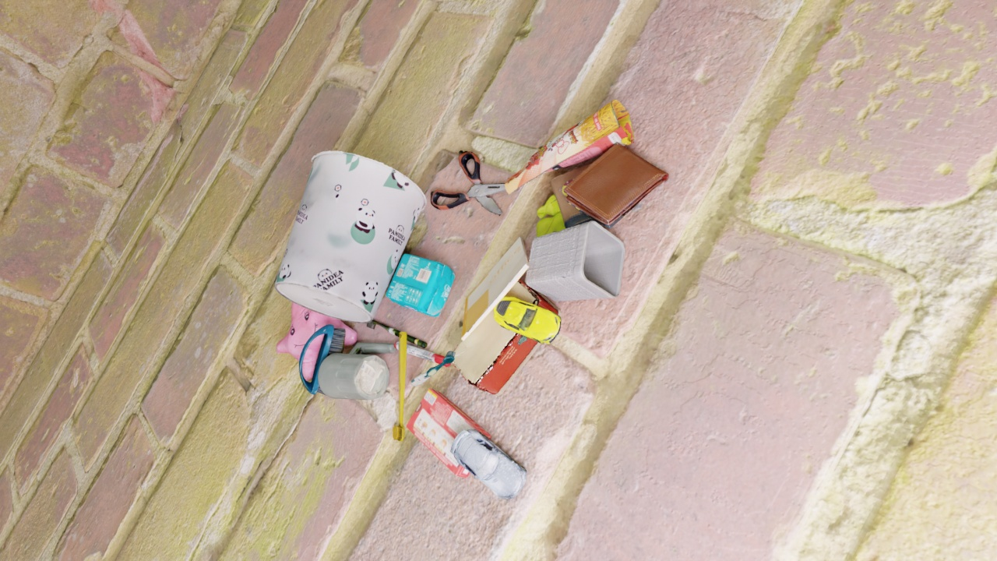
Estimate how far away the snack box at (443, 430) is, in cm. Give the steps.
Endpoints: (408, 421), (471, 474)
True span ≈ 12.8 cm
Span in the image = √((471 - 408)² + (474 - 421)²) = 82 px
Focal length ≈ 710 px
Distance = focal length · true span / span in the image = 710 · 12.8 / 82 = 110.8 cm
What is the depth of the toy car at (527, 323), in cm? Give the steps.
Endpoints: (495, 307), (559, 332)
True span ≈ 9.7 cm
Span in the image = √((559 - 495)² + (332 - 307)²) = 69 px
Distance = focal length · true span / span in the image = 710 · 9.7 / 69 = 99.8 cm
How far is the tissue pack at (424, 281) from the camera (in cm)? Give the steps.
Endpoints: (393, 274), (449, 294)
True span ≈ 10.7 cm
Span in the image = √((449 - 393)² + (294 - 274)²) = 59 px
Distance = focal length · true span / span in the image = 710 · 10.7 / 59 = 128.8 cm
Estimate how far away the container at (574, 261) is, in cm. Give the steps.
Endpoints: (528, 260), (624, 260)
True span ≈ 13.9 cm
Span in the image = 624 - 528 = 96 px
Distance = focal length · true span / span in the image = 710 · 13.9 / 96 = 102.8 cm
